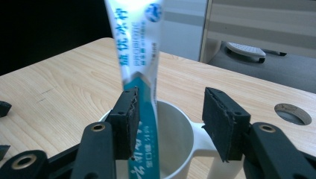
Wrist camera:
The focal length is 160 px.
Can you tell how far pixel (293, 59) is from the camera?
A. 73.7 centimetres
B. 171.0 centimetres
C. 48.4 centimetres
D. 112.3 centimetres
B. 171.0 centimetres

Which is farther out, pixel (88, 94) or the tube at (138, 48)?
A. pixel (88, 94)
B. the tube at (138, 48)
A. pixel (88, 94)

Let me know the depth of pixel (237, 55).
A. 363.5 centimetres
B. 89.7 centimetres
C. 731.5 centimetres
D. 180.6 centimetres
D. 180.6 centimetres

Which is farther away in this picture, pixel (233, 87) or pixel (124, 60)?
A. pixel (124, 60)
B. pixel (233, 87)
B. pixel (233, 87)

